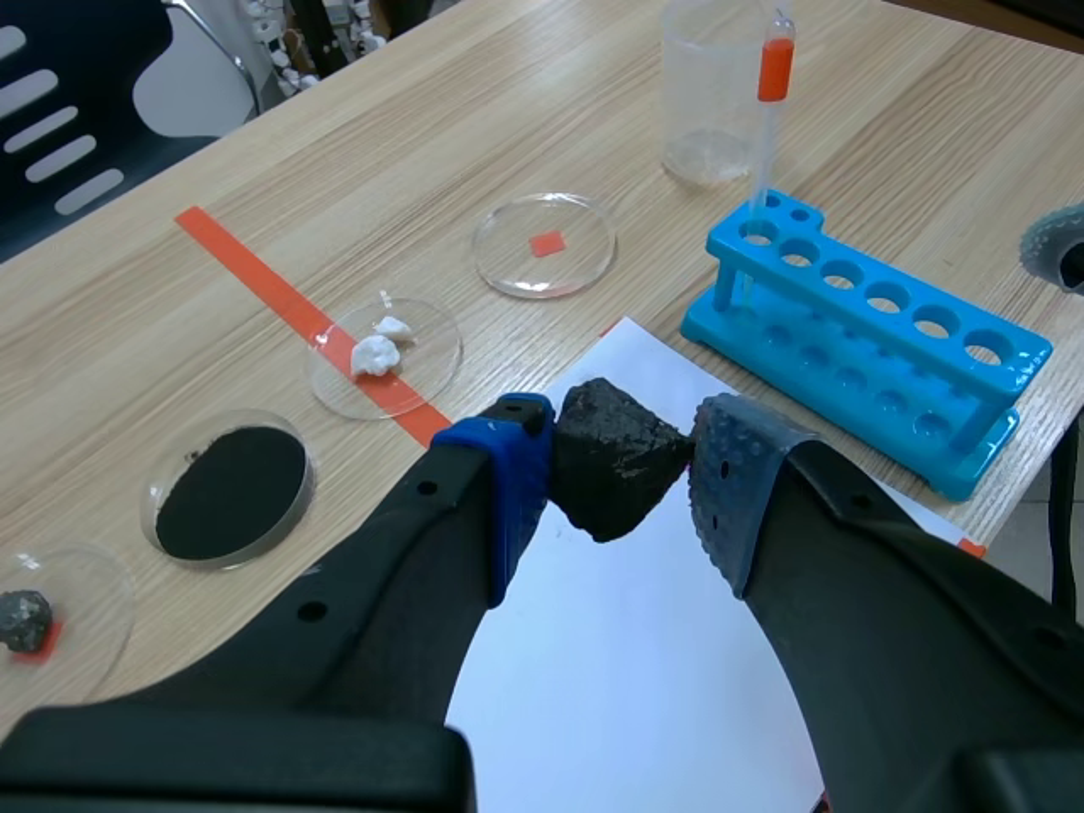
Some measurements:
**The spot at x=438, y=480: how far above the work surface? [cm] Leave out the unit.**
20.2

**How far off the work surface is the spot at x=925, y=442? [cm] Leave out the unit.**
1.7

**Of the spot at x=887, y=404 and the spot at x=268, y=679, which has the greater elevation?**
spot at x=268, y=679

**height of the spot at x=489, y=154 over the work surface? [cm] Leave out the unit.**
0.0

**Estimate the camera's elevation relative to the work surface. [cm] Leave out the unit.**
29.4

